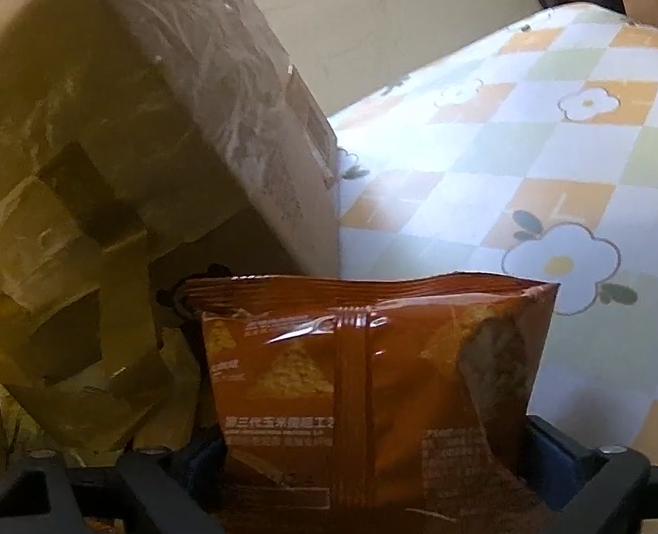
camera to the point at column 411, row 122 distance pls
[cm] Digits only.
39.0
Which is farther away in this picture, the point at column 592, row 67 or the point at column 655, row 260?
point at column 592, row 67
Which is nearer in depth, the point at column 642, row 267 or the point at column 147, row 493?
point at column 147, row 493
checking depth order, the point at column 99, row 484 or the point at column 562, row 352 nearer the camera?
point at column 99, row 484
